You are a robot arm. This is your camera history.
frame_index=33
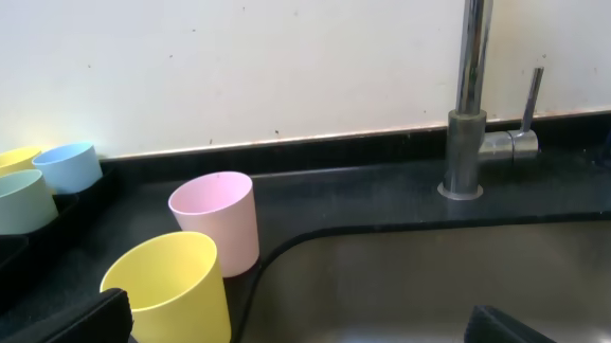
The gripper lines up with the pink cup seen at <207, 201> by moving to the left.
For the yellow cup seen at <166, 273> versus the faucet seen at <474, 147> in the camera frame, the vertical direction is down.
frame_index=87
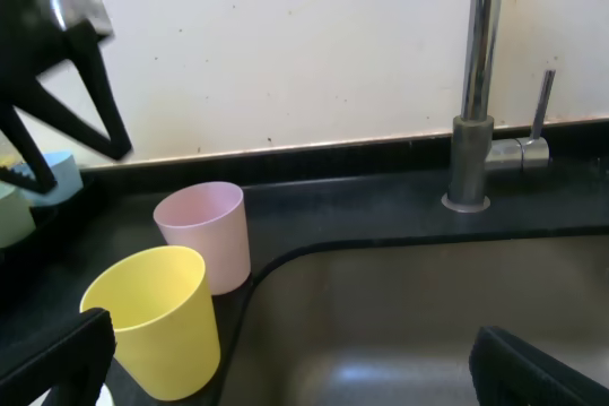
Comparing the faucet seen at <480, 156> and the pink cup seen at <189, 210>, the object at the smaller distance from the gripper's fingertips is the pink cup.
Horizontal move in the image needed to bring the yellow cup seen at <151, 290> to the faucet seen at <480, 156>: right.
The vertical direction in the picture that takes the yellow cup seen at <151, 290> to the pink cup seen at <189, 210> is up.
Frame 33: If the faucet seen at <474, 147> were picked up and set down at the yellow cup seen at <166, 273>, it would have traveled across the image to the left.
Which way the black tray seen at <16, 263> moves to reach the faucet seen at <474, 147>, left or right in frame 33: right.
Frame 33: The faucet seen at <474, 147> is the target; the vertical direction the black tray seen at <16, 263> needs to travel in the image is up.
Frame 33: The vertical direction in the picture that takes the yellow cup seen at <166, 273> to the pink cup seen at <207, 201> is up.
